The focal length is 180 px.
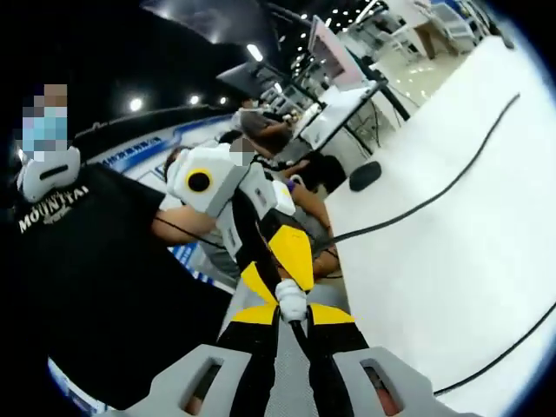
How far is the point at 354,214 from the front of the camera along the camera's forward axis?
40.7 centimetres

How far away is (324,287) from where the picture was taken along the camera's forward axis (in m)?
0.324

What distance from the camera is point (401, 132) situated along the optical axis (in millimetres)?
408

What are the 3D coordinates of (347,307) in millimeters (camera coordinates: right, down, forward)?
(114, 171, 300)

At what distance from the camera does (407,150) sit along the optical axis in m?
0.358

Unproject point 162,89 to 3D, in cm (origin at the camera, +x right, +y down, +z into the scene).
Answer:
(-193.5, -197.9, 187.6)

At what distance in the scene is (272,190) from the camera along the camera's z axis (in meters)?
0.152

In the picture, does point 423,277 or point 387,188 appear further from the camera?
point 387,188

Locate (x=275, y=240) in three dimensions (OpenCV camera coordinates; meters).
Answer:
(-0.008, 0.019, 0.139)

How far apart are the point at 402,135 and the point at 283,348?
56.3 cm

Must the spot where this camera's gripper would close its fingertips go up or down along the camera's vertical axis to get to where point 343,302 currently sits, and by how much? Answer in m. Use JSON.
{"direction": "down", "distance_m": 0.102}

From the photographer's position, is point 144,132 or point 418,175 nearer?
point 418,175

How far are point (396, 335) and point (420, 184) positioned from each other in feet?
0.883

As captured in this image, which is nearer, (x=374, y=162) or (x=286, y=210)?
(x=286, y=210)

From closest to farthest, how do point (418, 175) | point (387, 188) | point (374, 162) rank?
point (418, 175) → point (387, 188) → point (374, 162)

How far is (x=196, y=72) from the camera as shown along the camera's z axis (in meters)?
2.280

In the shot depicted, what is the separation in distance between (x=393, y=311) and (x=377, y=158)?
1.320 ft

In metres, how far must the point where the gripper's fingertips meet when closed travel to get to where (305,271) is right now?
0.025

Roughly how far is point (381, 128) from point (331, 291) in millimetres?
2103

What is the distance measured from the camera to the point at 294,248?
130 millimetres

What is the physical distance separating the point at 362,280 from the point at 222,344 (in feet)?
0.916

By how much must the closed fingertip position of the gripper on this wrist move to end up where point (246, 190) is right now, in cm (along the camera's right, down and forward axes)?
(-4.1, -8.5, 4.3)

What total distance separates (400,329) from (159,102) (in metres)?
3.423

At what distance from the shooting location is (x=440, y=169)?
0.817 ft

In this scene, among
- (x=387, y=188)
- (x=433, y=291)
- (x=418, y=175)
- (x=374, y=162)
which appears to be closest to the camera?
(x=433, y=291)

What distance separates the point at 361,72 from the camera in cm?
33.7

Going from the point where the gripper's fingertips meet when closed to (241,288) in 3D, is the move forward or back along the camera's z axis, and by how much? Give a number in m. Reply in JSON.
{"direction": "forward", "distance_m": 0.156}
